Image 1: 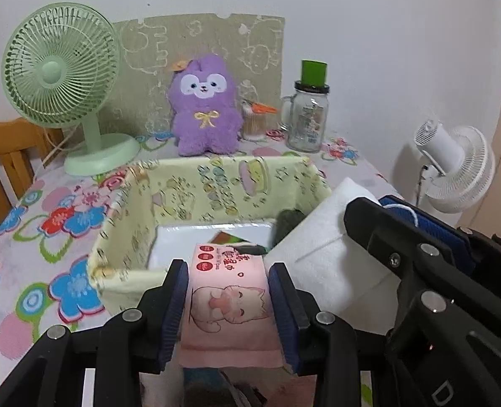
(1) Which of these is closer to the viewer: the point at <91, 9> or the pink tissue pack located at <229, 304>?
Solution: Between the point at <91, 9> and the pink tissue pack located at <229, 304>, the one that comes first in depth is the pink tissue pack located at <229, 304>.
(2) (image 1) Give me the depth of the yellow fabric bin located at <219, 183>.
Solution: The range from the camera to the yellow fabric bin located at <219, 183> is 0.280 m.
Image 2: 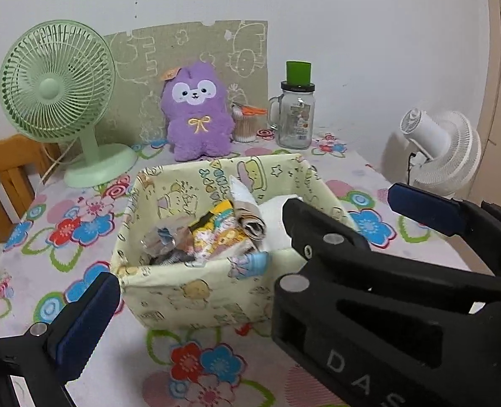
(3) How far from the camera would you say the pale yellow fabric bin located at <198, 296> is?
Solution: The z-distance from the camera to the pale yellow fabric bin located at <198, 296> is 0.179 m.
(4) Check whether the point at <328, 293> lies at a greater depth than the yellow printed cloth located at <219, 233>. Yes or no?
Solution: No.
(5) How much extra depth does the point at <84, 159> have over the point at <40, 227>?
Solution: Along the optical axis, the point at <84, 159> lies beyond the point at <40, 227> by 0.143 m.
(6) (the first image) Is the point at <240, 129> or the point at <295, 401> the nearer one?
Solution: From the camera's viewpoint, the closer of the point at <240, 129> and the point at <295, 401> is the point at <295, 401>.
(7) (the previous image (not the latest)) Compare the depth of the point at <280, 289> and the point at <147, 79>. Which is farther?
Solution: Between the point at <280, 289> and the point at <147, 79>, the more distant from the lens is the point at <147, 79>.
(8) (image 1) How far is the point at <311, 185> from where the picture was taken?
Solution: The camera is separated from the point at <311, 185> by 0.265 m.
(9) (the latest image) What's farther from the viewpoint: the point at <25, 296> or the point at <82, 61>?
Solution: Of the point at <25, 296> and the point at <82, 61>, the more distant from the viewpoint is the point at <82, 61>.
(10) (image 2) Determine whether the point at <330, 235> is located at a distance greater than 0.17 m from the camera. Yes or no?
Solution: No.
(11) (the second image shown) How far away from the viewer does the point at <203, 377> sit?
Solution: The point at <203, 377> is at a depth of 0.186 m.
